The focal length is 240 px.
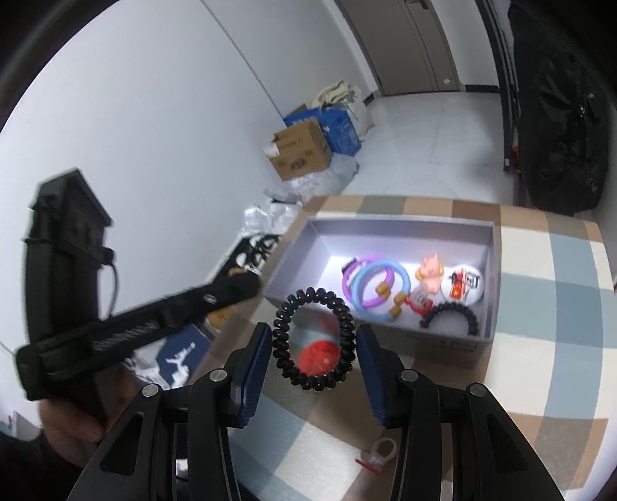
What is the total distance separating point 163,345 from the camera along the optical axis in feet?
2.72

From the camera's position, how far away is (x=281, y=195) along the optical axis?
3.768 ft

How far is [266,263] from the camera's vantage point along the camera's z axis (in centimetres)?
33.7

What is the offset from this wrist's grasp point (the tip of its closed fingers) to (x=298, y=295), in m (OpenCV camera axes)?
(-0.011, -0.020, 0.006)

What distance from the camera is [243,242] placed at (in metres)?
1.12

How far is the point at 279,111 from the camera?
1.16m

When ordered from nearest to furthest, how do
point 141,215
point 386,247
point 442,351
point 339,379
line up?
point 339,379, point 442,351, point 386,247, point 141,215

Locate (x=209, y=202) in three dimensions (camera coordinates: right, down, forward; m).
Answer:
(-0.474, -0.295, 0.972)

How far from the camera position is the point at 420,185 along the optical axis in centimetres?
92.8

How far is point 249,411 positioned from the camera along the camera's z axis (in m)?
0.07

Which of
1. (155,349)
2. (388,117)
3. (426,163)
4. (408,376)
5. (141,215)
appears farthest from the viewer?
(388,117)

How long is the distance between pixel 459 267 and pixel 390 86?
99.94 inches

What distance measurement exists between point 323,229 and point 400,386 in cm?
20.2

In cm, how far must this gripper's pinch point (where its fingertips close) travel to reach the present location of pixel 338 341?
9.5

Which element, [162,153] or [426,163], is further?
[426,163]

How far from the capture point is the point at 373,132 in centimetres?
144.9

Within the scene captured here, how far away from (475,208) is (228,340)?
34.8 centimetres

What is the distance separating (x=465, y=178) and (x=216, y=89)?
4.005ft

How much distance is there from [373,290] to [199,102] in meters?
1.11

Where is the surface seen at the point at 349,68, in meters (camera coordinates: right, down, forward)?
(0.324, -1.846, 1.606)

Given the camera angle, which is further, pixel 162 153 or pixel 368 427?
pixel 162 153

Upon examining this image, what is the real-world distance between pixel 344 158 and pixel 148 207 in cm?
96.4

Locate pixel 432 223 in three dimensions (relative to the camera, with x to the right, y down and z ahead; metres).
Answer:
(0.098, -0.037, 0.180)

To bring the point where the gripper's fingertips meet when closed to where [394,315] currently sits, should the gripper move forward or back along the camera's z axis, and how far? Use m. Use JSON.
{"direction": "forward", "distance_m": 0.074}

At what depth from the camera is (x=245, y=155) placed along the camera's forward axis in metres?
1.05

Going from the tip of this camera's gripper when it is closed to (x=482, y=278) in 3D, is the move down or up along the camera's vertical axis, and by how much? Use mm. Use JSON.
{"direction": "up", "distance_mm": 26}

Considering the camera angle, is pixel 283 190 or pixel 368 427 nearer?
pixel 368 427
